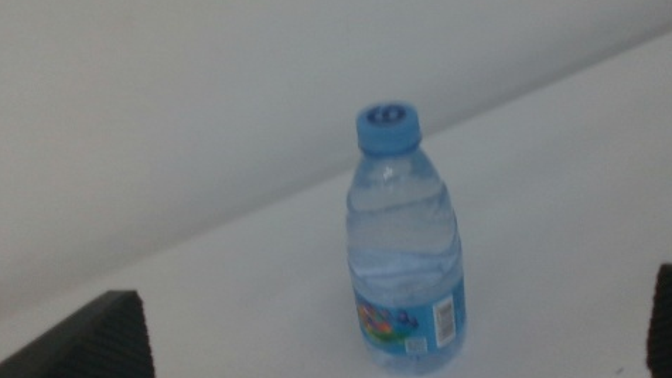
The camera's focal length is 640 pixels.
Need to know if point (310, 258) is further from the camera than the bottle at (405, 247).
Yes
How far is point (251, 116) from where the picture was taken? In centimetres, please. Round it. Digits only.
58
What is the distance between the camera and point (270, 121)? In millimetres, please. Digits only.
587
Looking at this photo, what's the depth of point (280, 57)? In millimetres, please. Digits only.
563
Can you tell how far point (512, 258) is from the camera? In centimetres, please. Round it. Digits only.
46
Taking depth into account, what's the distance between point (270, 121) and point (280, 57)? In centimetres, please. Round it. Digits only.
6
